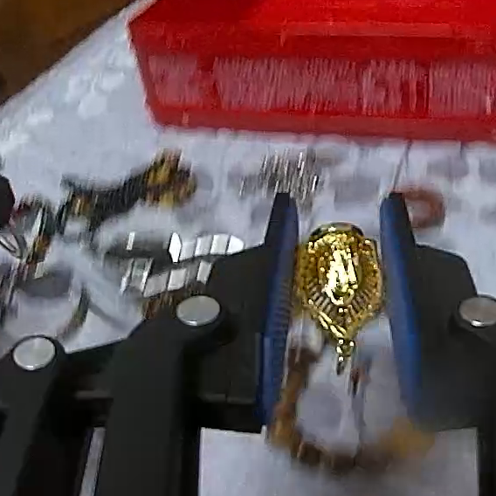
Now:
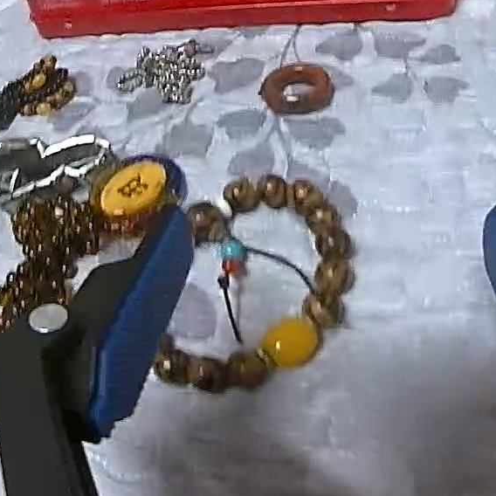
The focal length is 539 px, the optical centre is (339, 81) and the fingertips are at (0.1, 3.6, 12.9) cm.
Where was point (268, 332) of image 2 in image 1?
[388, 431]
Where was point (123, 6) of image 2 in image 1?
[245, 109]
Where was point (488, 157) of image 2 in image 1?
out of view
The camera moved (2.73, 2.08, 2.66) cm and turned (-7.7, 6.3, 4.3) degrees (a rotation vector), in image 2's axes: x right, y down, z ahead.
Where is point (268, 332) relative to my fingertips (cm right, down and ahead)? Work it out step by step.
Same point in image 1: (388, 431)
Lens distortion: too large to triangulate
Depth by eye ≈ 13.5 cm
Right of the camera ≈ -1.9 cm
Down from the camera ≈ 6.9 cm
Offset = (right, down, depth) − fingertips = (-1.9, 6.9, 13.5) − (0.1, 3.6, 12.9) = (-2.0, 3.3, 0.6) cm
Would closing now pinch that exact spot? no
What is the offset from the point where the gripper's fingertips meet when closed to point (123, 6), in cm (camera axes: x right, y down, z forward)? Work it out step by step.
Same point in image 1: (245, 109)
Lens distortion: too large to triangulate
Depth by eye ≈ 26.7 cm
Right of the camera ≈ -11.4 cm
Down from the camera ≈ -4.0 cm
Offset = (right, down, depth) − fingertips = (-11.4, -4.0, 26.7) − (0.1, 3.6, 12.9) = (-11.5, -7.6, 13.8) cm
Would closing now pinch that exact spot? no
